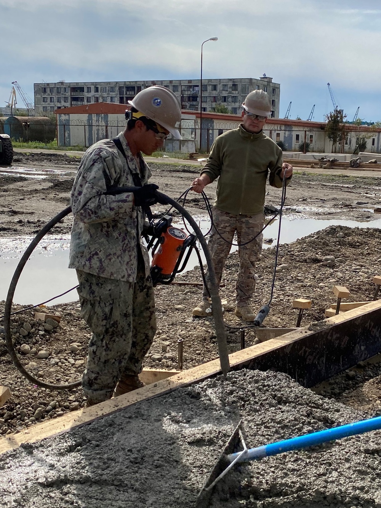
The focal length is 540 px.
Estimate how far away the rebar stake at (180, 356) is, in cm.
382.2
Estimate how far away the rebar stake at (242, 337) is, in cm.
405.9
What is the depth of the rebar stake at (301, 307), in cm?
450.0
